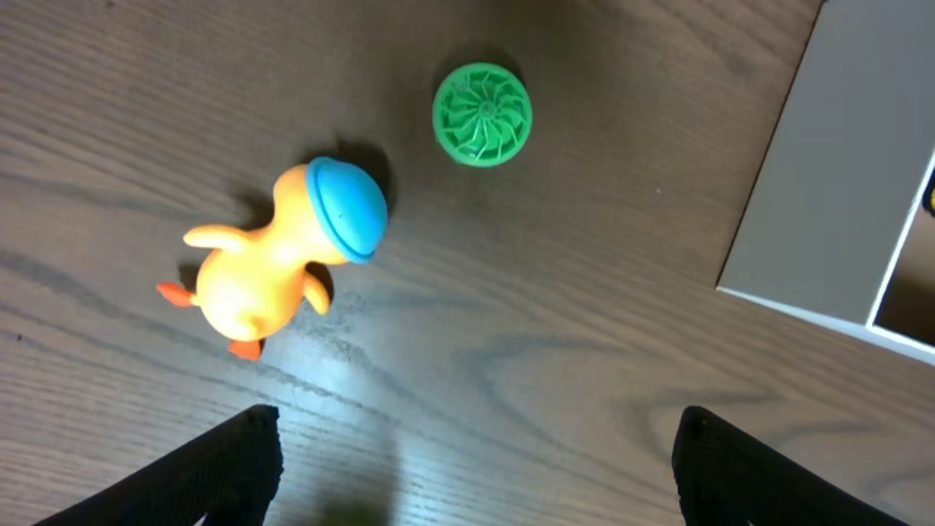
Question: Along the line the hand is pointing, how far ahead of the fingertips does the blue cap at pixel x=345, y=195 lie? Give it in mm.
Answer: 137

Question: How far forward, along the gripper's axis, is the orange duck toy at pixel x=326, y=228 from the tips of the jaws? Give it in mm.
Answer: 127

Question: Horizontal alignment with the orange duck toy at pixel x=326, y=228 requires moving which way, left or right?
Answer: left

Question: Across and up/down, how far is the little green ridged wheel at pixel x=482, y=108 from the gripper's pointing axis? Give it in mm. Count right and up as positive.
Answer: 7, 37

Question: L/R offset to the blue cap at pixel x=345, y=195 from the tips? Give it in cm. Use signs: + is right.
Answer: -5.6

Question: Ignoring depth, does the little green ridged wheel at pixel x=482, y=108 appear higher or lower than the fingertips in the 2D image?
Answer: higher

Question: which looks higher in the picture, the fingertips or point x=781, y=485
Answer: the fingertips

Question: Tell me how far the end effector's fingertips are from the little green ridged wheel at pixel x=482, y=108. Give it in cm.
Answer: 18.1

